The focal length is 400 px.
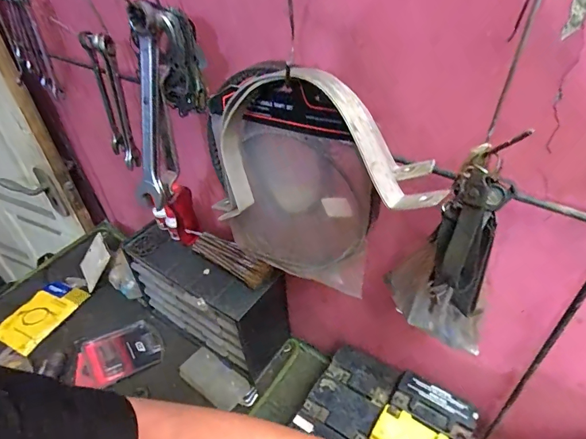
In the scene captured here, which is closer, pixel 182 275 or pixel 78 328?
pixel 182 275

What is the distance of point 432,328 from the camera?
1.472 feet

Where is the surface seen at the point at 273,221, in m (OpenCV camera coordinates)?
(-0.027, 0.003, 0.549)

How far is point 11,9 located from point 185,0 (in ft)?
1.24

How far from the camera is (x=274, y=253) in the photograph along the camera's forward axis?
0.56 m

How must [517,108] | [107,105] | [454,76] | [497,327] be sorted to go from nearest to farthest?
1. [517,108]
2. [454,76]
3. [497,327]
4. [107,105]

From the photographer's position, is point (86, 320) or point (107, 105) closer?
point (107, 105)

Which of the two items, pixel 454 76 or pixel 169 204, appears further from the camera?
pixel 169 204

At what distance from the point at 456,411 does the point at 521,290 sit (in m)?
0.23

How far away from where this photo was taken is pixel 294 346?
796mm

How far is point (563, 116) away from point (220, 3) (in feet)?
1.66

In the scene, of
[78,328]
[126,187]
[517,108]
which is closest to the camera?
[517,108]

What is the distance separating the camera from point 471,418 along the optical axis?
577mm

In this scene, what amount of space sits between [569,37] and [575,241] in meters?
0.20

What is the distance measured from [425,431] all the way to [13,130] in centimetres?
103.6

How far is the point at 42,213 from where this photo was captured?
1.16 metres

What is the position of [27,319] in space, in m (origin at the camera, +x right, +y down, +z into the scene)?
(-0.575, 0.216, 0.876)

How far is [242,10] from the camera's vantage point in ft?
2.27

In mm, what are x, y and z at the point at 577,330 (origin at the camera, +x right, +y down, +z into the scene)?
(316, 123, 448)

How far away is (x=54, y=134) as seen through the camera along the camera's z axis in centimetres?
91.5

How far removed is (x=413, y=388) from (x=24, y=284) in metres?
0.88

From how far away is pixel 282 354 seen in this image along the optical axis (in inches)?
31.18

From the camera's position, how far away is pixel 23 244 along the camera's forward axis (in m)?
1.40
